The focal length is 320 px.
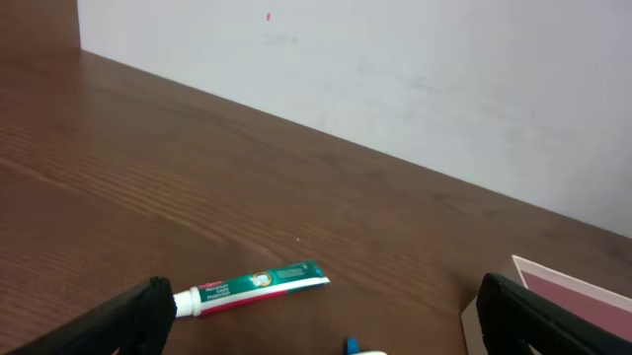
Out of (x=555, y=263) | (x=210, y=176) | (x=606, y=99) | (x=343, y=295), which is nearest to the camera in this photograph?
(x=343, y=295)

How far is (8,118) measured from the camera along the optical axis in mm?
383

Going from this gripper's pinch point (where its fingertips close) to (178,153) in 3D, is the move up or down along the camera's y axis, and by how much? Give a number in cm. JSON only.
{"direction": "up", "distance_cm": 6.7}

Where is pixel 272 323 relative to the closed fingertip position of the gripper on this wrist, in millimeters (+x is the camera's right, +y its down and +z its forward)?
(-37, 87, 169)

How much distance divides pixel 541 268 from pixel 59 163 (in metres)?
0.490

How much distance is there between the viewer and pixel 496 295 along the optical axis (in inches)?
3.11

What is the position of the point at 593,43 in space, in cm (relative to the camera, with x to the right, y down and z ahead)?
(40.9, -20.0, 47.1)

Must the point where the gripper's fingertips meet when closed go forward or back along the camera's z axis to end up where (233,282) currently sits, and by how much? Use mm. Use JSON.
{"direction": "forward", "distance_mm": 169}

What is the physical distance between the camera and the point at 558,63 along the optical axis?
490 millimetres

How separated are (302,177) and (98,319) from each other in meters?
0.402

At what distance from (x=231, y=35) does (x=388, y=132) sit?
1.065 feet

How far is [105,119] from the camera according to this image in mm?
439

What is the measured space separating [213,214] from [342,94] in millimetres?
328

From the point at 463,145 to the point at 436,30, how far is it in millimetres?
207

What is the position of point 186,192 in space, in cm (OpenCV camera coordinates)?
(-15.2, 1.7, 36.7)

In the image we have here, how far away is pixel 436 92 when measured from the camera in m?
0.540

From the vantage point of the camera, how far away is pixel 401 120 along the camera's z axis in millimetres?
575

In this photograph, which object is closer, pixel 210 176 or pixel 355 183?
pixel 210 176

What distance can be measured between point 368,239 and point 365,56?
0.309 m

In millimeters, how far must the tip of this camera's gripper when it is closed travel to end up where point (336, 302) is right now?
222

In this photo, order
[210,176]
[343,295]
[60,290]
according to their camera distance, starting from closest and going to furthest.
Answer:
[60,290] < [343,295] < [210,176]

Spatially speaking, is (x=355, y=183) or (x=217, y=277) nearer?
(x=217, y=277)

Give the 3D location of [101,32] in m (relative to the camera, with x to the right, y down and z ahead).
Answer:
(-0.399, -0.269, 0.582)

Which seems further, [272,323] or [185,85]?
[185,85]

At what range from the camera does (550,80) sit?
0.503 metres

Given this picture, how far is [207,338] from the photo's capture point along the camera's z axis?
0.784ft

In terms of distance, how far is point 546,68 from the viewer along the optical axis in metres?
0.496
